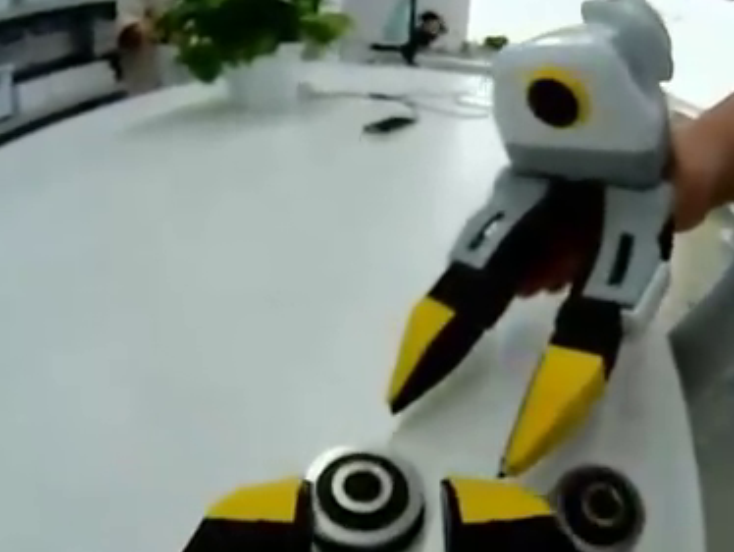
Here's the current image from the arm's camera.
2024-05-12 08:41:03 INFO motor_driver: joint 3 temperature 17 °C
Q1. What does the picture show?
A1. A hand holds a grey gripper with yellow-tipped fingers over a white table, with two round ringed objects near the camera's own gripper and a green plant in the background.

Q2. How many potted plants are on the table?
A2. There is one potted plant on the table.

Q3. How far does the camera sit from the spot at pixel 542,16?
A3. Approx. 3.772 m.

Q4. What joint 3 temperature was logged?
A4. 17 °C

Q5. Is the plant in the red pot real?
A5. The pot is white, not red.

Q6. How far is the spot at pixel 456,421 located from the wheel at pixel 362,499?
A6. Approx. 0.066 m.

Q7. how far away is the spot at pixel 640,126 from the spot at pixel 203,437
A7. Approx. 0.217 m.

Q8. Is it the wheel at pixel 362,499 or the spot at pixel 456,421 that's closer to the camera?
A8. The wheel at pixel 362,499.

